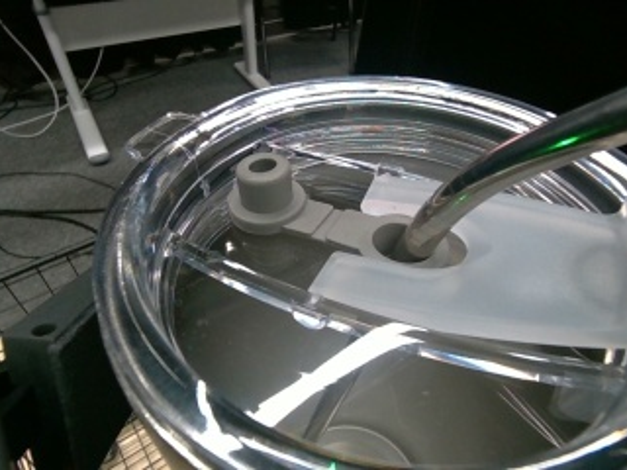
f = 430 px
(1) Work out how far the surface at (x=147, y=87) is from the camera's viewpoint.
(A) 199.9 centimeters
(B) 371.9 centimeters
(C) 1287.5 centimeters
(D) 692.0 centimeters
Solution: A
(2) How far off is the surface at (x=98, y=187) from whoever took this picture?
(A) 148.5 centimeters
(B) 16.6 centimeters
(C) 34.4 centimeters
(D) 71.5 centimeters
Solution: A
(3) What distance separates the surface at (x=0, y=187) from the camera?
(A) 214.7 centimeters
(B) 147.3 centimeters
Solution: B
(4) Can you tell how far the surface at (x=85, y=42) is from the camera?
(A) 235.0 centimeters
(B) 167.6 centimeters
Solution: B
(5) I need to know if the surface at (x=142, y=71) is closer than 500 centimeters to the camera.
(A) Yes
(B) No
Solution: A
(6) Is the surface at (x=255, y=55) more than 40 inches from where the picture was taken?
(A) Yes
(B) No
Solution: A
